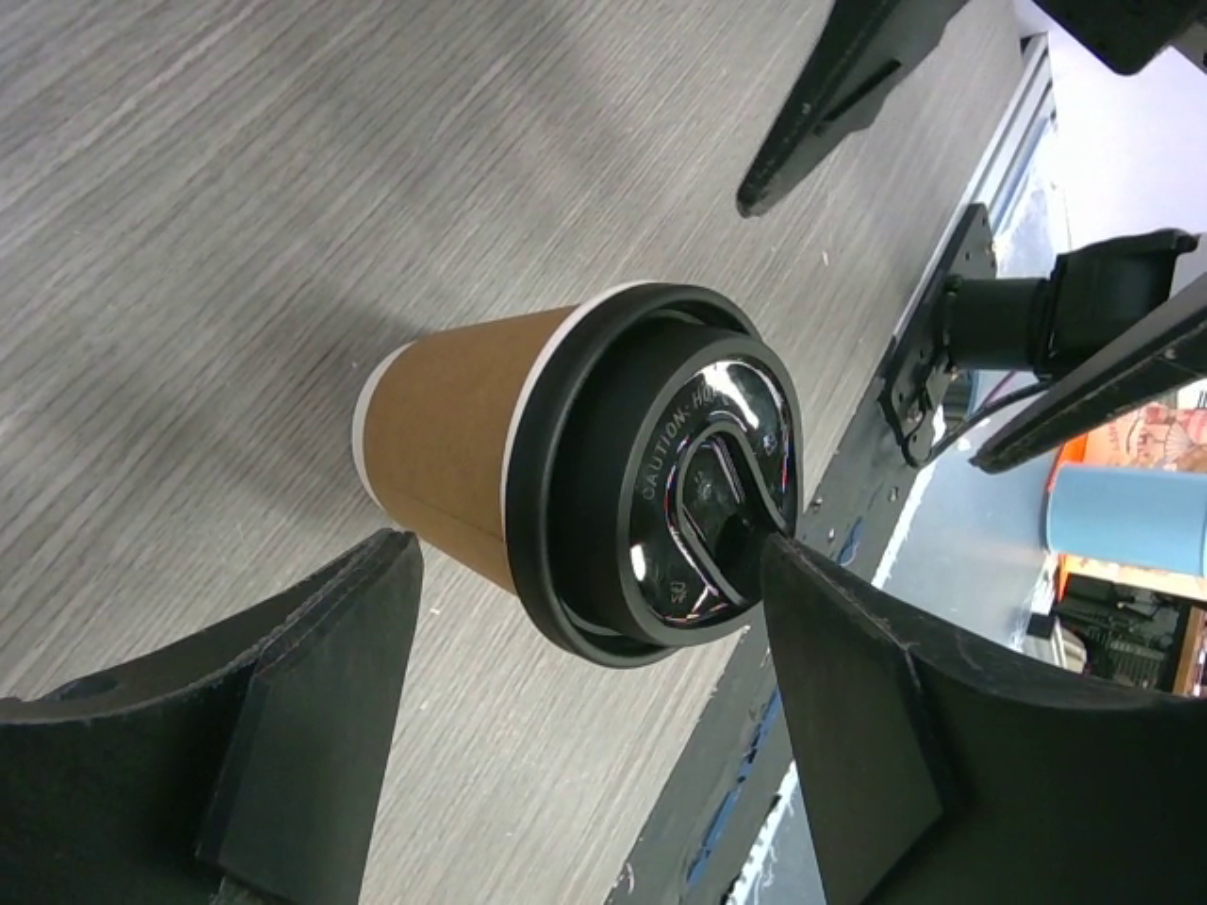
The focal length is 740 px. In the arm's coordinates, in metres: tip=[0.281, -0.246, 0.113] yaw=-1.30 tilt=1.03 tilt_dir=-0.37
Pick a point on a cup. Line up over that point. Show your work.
Cup: pixel (596, 453)
Where the gripper would land: (588, 547)
Offset right in the picture: about -0.003 m
Offset up in the picture: about 0.019 m
Picture right, in the arm's axes = (cos(yaw), sin(yaw)) = (cos(-1.30), sin(-1.30)) = (0.267, -0.964)
Picture up, in the arm's axes = (-sin(yaw), cos(yaw)) = (0.964, 0.267)
Move = offset right * picture right + offset up * picture up = -0.003 * (0.267, -0.964) + 0.019 * (0.964, 0.267) = (0.018, 0.008) m
New position = tip + move = (0.281, -0.246) + (0.018, 0.008) = (0.299, -0.238) m
Length of the move = sqrt(0.018^2 + 0.008^2) = 0.01970 m
Lined up to begin with (within 0.02 m)? 0.01970 < 0.02, so yes
